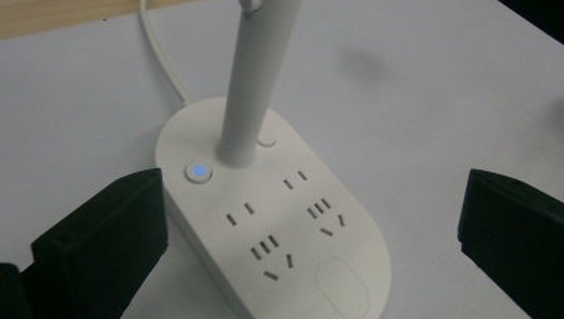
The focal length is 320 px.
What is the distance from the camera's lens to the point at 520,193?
74 millimetres

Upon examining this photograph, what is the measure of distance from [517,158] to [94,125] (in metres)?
0.394

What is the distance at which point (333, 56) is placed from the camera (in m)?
0.343

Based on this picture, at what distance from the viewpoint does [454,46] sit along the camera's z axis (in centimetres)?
41.7

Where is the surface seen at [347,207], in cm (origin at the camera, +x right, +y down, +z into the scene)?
(4.3, 3.1, 20.8)

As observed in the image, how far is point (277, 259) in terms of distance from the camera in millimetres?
178

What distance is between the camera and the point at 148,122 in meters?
0.242

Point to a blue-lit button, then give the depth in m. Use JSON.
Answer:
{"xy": [198, 170], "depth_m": 0.193}

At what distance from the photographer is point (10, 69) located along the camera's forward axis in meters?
0.237

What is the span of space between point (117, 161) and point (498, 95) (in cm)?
41.6

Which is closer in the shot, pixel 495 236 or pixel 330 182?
pixel 495 236

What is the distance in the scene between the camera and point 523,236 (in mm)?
71

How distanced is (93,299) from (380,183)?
23.7 cm

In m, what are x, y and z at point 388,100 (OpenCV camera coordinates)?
(0.110, -0.061, 0.326)

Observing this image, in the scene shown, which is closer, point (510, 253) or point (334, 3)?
point (510, 253)

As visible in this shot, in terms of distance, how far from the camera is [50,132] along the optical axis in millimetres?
219

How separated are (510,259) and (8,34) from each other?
360mm

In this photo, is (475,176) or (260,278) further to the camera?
(260,278)
